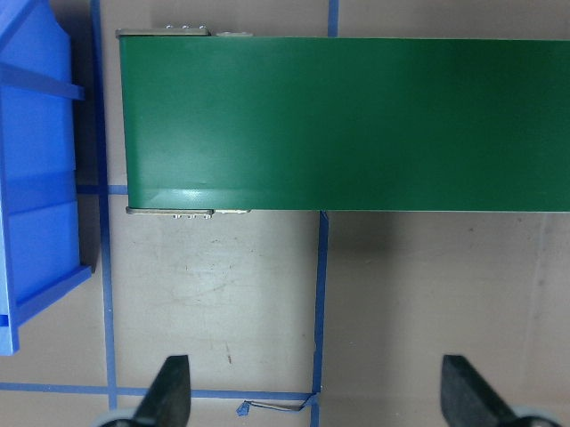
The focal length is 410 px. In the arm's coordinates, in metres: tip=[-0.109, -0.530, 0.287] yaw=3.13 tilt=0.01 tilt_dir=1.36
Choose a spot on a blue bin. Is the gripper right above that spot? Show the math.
Blue bin: at (40, 269)
Going straight down, the gripper lands at: (301, 234)
Gap right in the image ≈ -0.242 m
Gap up in the image ≈ -0.013 m
Image right, in the arm's axes = (cos(yaw), sin(yaw)) = (cos(3.13), sin(3.13)) = (-1.000, 0.012)
Image up, in the arm's axes = (-sin(yaw), cos(yaw)) = (-0.012, -1.000)
Move = gap right × image right + gap up × image up = -0.242 × (-1.000, 0.012) + (-0.013) × (-0.012, -1.000) = (0.242, 0.010) m
Goal = tip + move = (-0.109, -0.530) + (0.242, 0.010) = (0.133, -0.520) m
Length of the move = √(0.242² + 0.010²) = 0.242 m
Lined up (within 0.02 m)? 0.242 ≥ 0.02, so no
